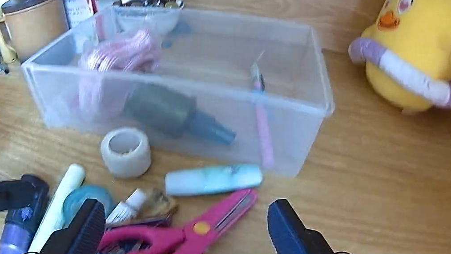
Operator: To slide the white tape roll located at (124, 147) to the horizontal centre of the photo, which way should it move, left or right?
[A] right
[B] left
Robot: A
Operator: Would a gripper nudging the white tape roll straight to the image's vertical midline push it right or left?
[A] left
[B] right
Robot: B
